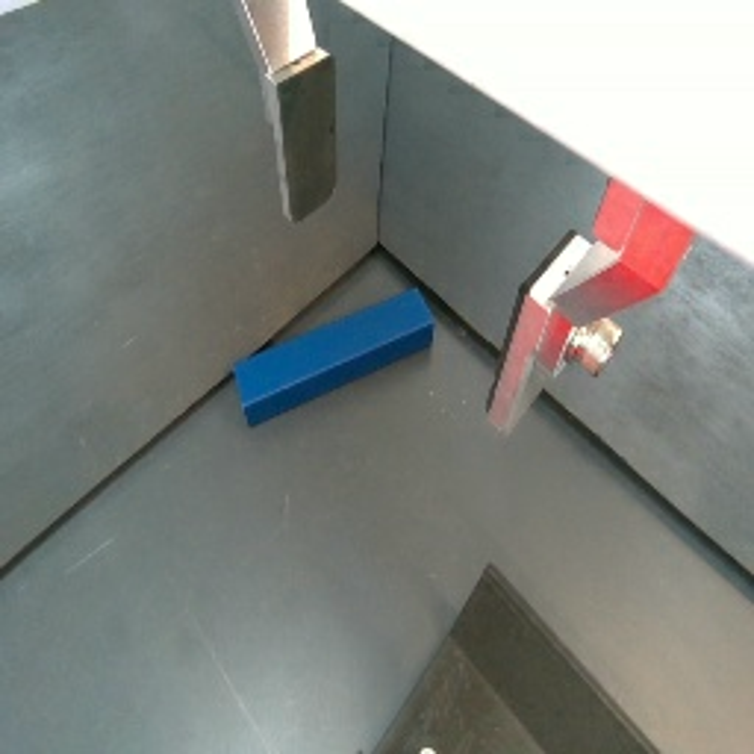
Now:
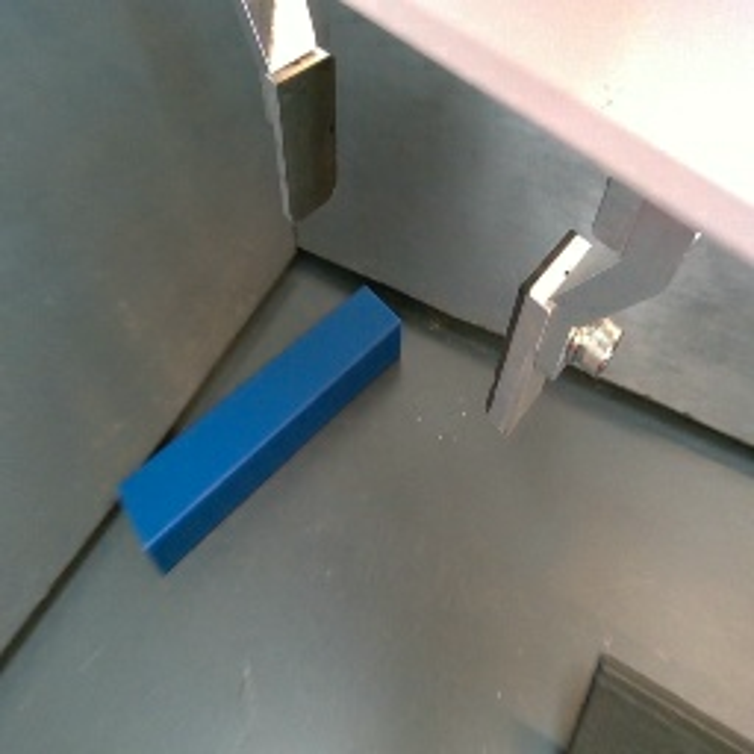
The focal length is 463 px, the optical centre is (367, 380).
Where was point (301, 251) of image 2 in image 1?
[380, 246]
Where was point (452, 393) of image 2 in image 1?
[460, 384]
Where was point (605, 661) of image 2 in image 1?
[491, 567]
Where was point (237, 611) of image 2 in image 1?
[288, 465]
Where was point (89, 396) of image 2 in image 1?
[226, 303]
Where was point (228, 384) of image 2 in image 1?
[310, 324]
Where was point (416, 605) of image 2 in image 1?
[396, 505]
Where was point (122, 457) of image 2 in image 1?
[237, 348]
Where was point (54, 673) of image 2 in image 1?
[182, 456]
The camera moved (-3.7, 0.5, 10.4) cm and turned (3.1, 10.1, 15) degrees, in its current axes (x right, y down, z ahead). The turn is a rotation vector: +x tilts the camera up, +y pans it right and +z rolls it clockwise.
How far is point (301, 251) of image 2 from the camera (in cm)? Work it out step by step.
Match in image 1: (380, 246)
Lens distortion: small, but non-square pixels can throw off triangulation
Depth by eye ≈ 31.4 cm
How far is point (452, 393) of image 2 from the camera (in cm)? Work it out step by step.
Match in image 1: (460, 384)
Lens distortion: small
Without the rotation = (460, 384) rotated by (-3.1, -10.1, -15) degrees = (379, 395)
Disparity in x = 379 - 452 = -73 px
Pixels from centre = 379 - 367 = 12 px
Depth = (focal length × move right - pixels from centre × move ahead) / disparity = (463 × (-3.7) - 12 × 10.4) / (-73) = (-1713.1 - 124.8) / (-73) = -1837.9 / (-73) = 25.2 cm
